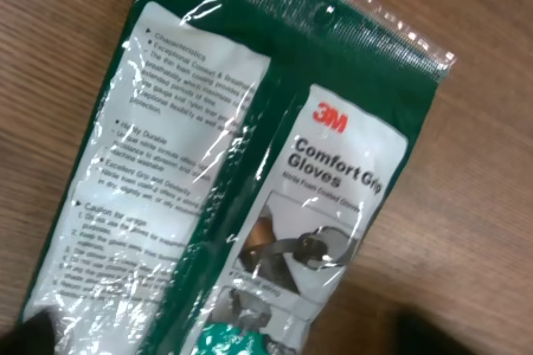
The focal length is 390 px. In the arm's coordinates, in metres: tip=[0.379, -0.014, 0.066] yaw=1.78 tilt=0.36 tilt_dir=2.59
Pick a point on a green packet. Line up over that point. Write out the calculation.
Green packet: at (270, 82)
Going straight down, the gripper lands at: (183, 241)
Offset right in the picture ≈ 0.035 m
Offset up in the picture ≈ 0.063 m
Picture right, in the arm's axes = (cos(yaw), sin(yaw)) = (cos(1.78), sin(1.78)) = (-0.208, 0.978)
Picture up, in the arm's axes = (-sin(yaw), cos(yaw)) = (-0.978, -0.208)
Move = offset right × picture right + offset up × picture up = 0.035 × (-0.208, 0.978) + 0.063 × (-0.978, -0.208) = (-0.069, 0.021) m
Goal = tip + move = (0.379, -0.014) + (-0.069, 0.021) = (0.310, 0.007) m
Length of the move = √((-0.069)² + 0.021²) = 0.072 m
Lined up before moving (within 0.02 m)? 0.072 ≥ 0.02, so no
